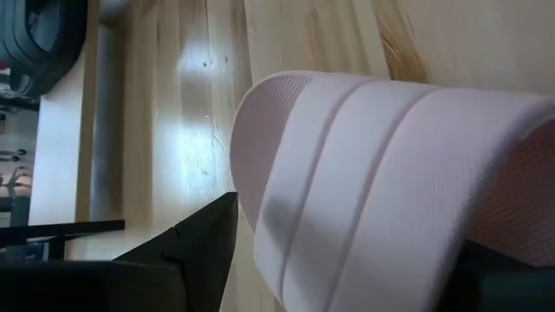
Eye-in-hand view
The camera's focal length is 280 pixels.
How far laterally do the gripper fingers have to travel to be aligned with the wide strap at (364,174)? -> Right by 0.012 m
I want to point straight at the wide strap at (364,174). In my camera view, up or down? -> Up
